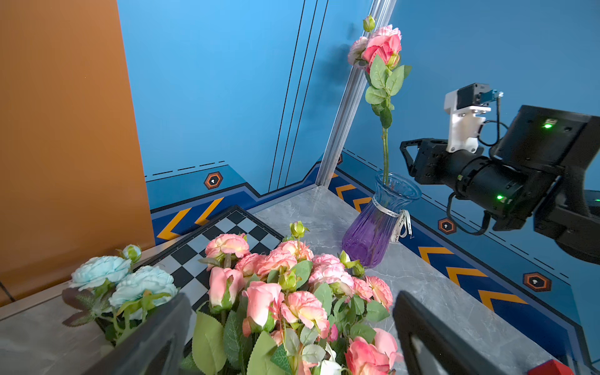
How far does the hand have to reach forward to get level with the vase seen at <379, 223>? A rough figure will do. Close to 0.33 m.
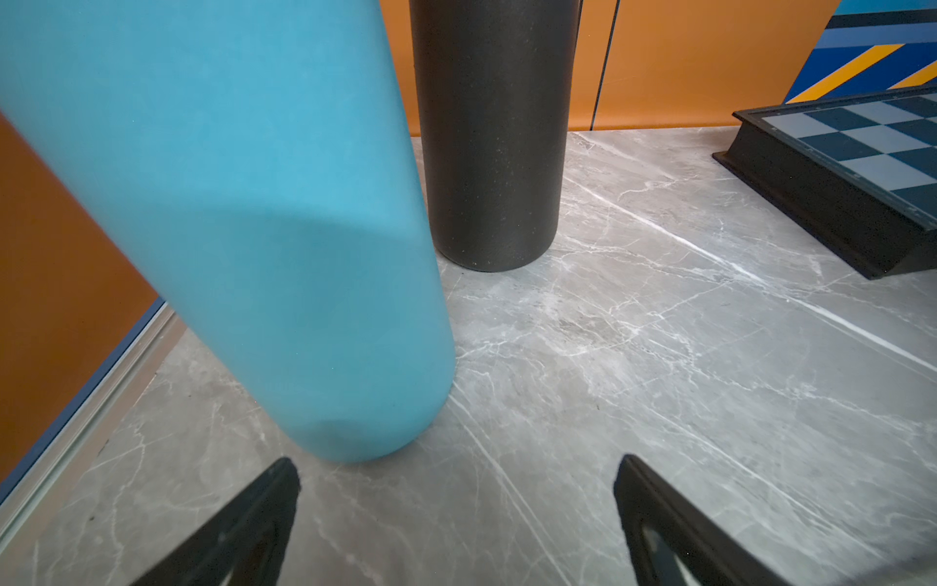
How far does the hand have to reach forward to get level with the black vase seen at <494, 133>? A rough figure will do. Close to 0.12 m.
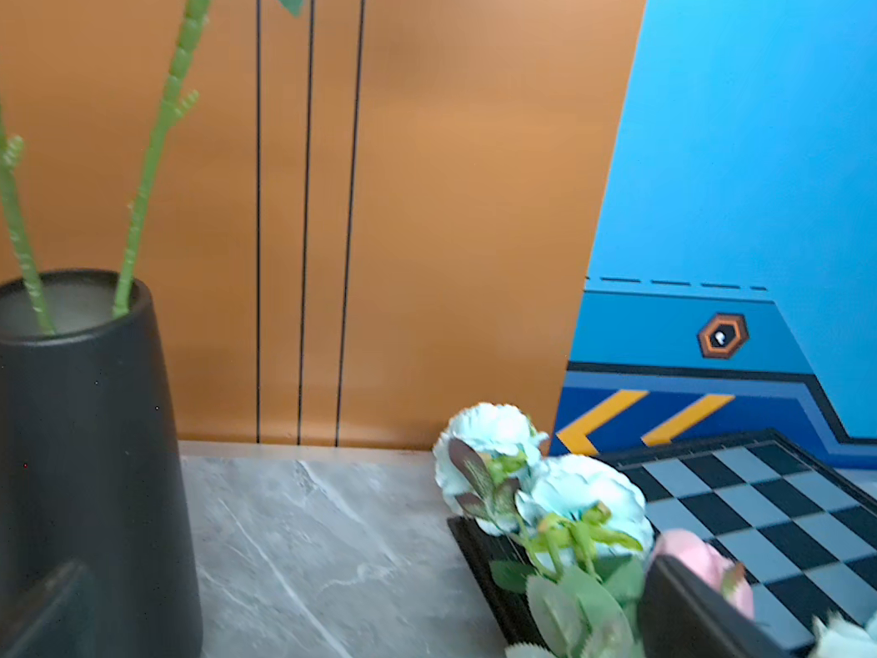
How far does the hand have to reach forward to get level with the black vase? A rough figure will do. Close to 0.10 m.
